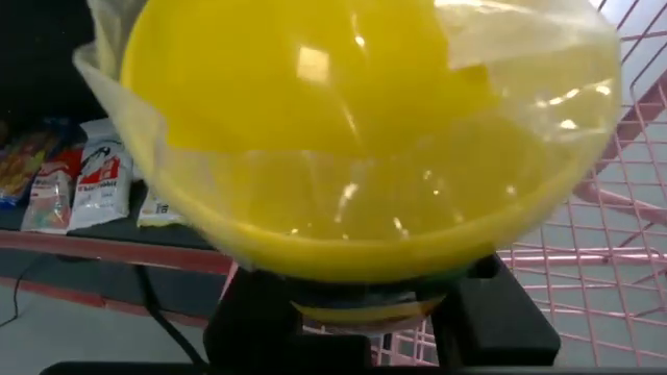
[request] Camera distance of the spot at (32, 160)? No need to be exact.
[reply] Roughly 0.73 m.
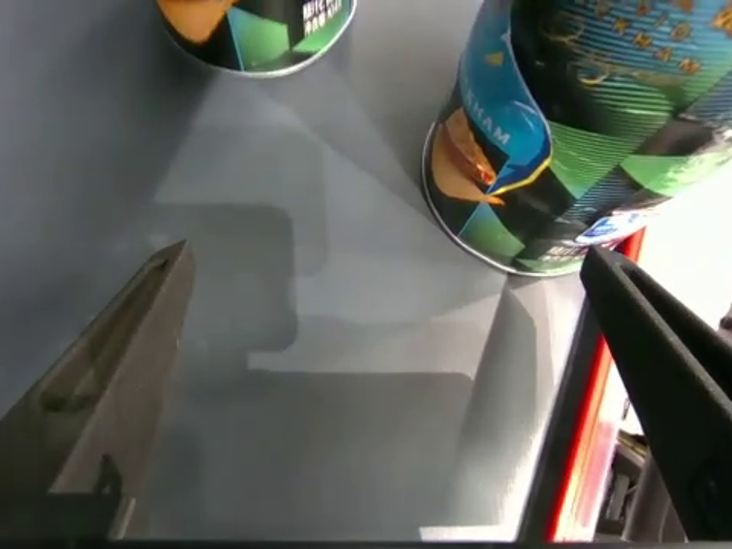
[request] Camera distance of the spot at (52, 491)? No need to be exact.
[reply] Roughly 0.06 m.
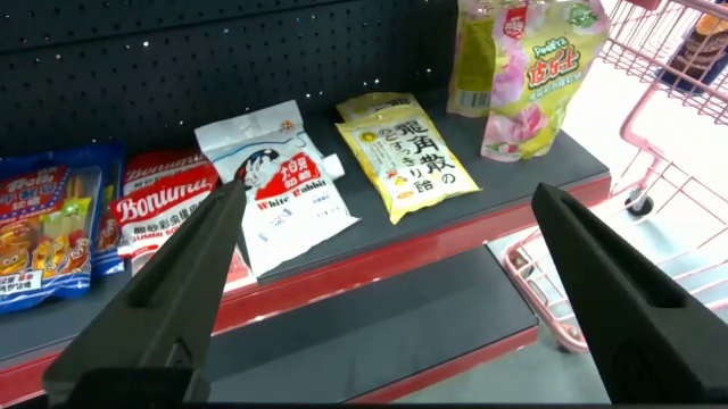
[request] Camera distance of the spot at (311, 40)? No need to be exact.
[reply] Roughly 0.53 m.
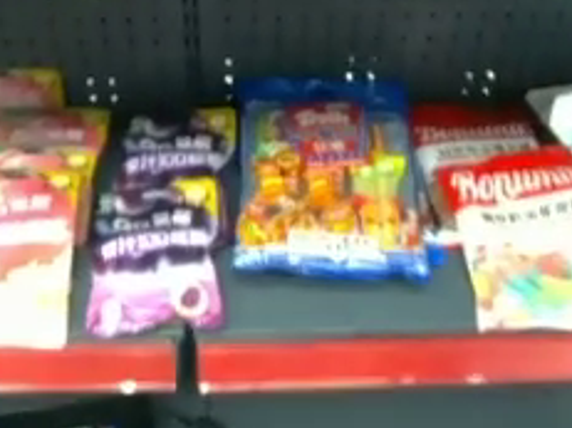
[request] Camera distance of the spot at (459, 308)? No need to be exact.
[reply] Roughly 0.66 m.
